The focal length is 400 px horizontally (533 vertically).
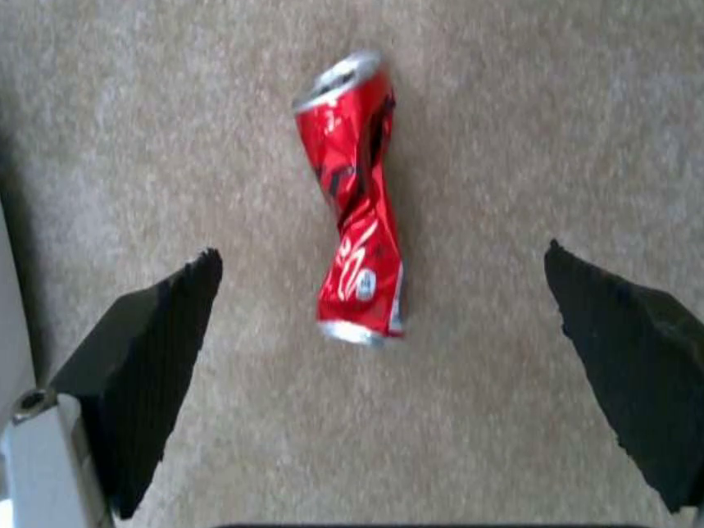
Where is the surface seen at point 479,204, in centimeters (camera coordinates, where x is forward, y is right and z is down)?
(24.6, 7.9, -2.7)

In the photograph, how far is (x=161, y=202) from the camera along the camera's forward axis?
11.62 inches

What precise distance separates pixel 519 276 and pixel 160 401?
215 millimetres

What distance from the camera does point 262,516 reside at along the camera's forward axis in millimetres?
331

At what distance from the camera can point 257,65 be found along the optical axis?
0.855 ft

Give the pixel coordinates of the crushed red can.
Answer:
(353,216)

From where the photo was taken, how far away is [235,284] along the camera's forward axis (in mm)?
295

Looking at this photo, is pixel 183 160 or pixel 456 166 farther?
pixel 183 160

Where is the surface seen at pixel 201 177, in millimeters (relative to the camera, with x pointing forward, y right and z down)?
(285, -107, -46)

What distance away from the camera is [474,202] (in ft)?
0.810

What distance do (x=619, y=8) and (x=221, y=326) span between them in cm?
29.0

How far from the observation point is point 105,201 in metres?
0.305

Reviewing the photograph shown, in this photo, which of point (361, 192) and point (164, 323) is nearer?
point (164, 323)

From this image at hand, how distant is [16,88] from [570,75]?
38.2cm

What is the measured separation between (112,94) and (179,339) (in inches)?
9.86

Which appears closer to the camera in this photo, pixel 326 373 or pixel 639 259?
pixel 639 259

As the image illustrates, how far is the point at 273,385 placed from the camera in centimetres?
30.5

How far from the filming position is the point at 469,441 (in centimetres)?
27.7
